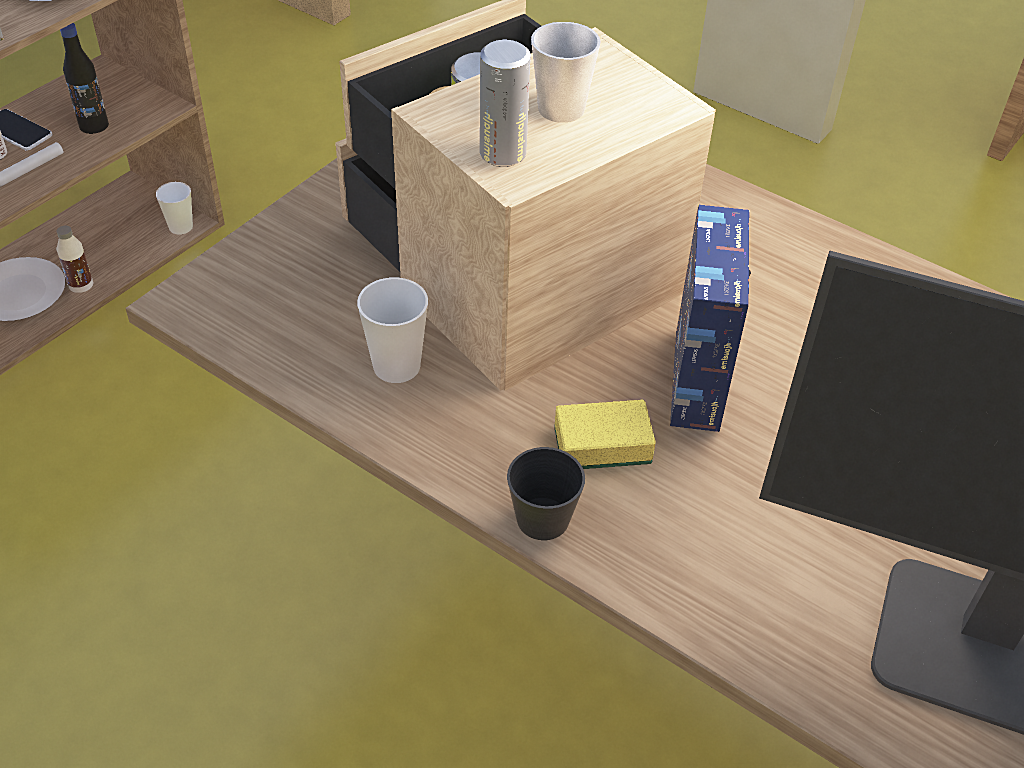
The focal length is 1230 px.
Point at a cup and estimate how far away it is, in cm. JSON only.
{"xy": [563, 74], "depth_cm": 137.9}
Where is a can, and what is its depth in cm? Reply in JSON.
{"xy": [504, 102], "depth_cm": 130.9}
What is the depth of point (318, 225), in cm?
175.2
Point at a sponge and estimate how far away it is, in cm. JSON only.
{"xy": [606, 433], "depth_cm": 144.8}
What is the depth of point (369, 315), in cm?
152.4
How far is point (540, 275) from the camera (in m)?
1.439
